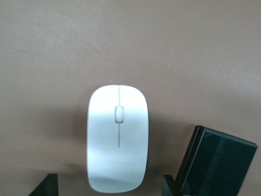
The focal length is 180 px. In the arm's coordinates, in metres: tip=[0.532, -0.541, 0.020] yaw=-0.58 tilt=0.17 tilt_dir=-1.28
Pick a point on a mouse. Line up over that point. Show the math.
Mouse: pixel (118, 137)
Spot straight below the gripper: (110, 178)
Offset right in the picture ≈ 0.008 m
Offset up in the picture ≈ 0.041 m
Picture right, in the arm's axes = (cos(yaw), sin(yaw)) = (cos(-0.58), sin(-0.58)) = (0.836, -0.548)
Picture up, in the arm's axes = (-sin(yaw), cos(yaw)) = (0.548, 0.836)
Move = offset right × picture right + offset up × picture up = 0.008 × (0.836, -0.548) + 0.041 × (0.548, 0.836) = (0.029, 0.030) m
New position = tip + move = (0.532, -0.541) + (0.029, 0.030) = (0.561, -0.511) m
Distance to move = √(0.029² + 0.030²) = 0.042 m
Lined up before the move (within 0.02 m)? 0.042 ≥ 0.02, so no
